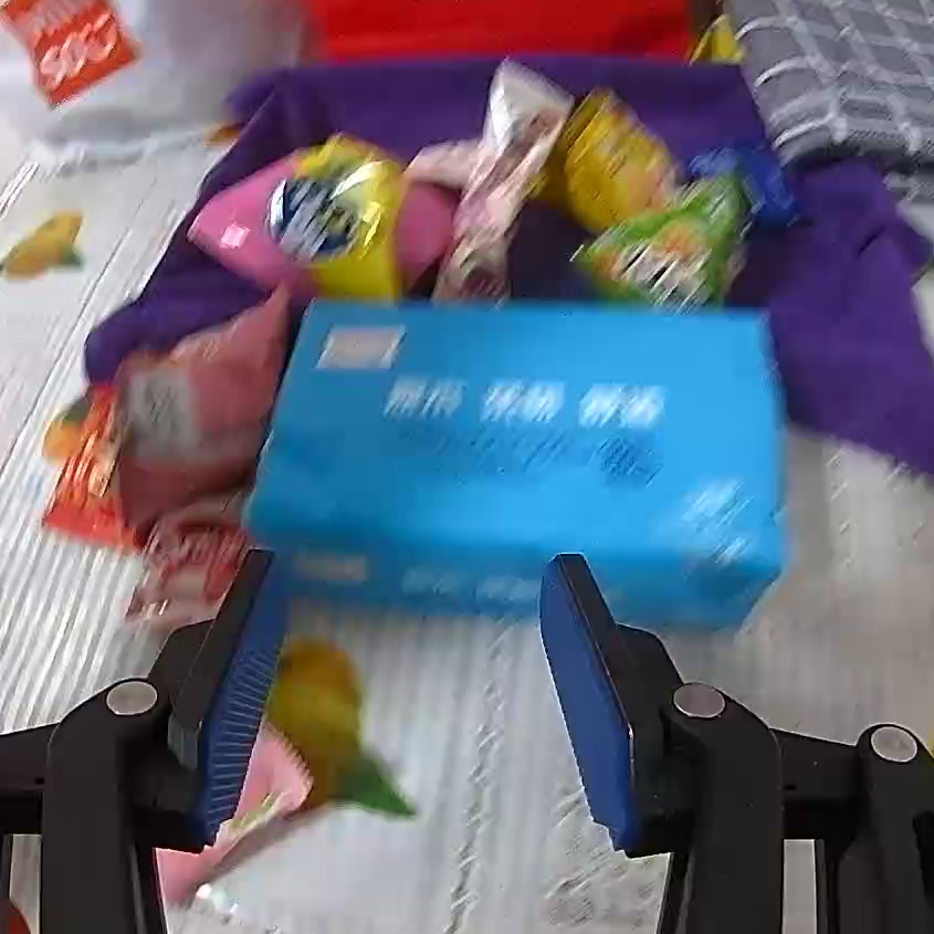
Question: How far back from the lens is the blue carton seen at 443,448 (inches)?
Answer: Approximately 7.5 inches.

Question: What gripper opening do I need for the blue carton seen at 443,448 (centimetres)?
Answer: Approximately 9.8 centimetres.

